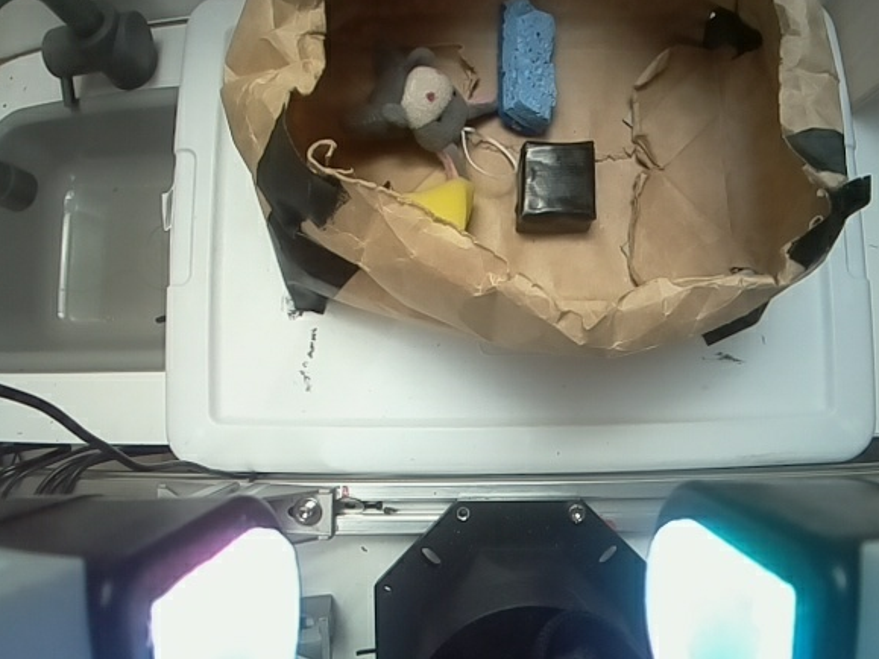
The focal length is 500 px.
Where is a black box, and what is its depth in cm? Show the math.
Location: (554, 182)
Edge pixels: (556, 143), (556, 233)
Apparent size = 233 - 143 = 90 px
Actual size ≈ 4.9 cm
Depth = focal length × actual size / apparent size = 500 × 4.9 / 90 = 27.2 cm
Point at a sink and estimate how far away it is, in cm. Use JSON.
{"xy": [84, 239], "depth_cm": 36.7}
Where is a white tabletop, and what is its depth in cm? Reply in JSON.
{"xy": [509, 398], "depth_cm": 28.5}
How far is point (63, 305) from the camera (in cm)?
36.0
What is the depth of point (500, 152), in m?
0.294
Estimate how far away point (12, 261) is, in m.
0.346
